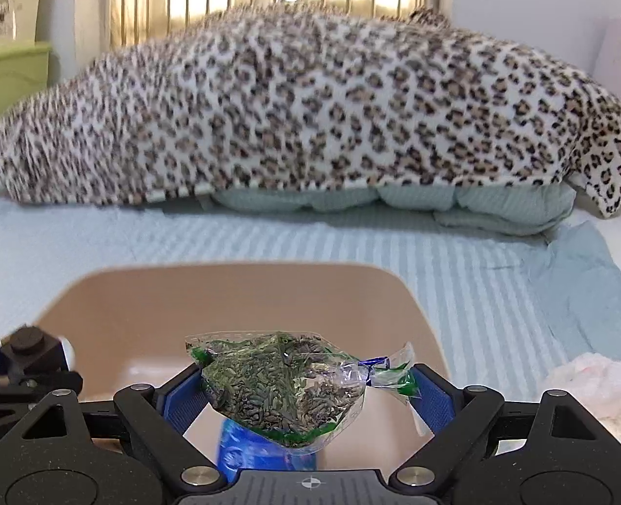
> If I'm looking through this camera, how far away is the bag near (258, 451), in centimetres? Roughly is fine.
The bag near (258, 451) sits about 22 centimetres away.
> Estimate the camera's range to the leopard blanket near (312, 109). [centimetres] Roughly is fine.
Around 53 centimetres.
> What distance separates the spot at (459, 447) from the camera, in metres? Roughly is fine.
Approximately 0.06 metres.
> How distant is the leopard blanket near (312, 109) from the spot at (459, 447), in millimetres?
Looks like 539 millimetres.
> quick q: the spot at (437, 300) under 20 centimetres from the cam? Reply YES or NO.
NO
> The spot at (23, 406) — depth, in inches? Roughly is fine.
Roughly 4 inches.
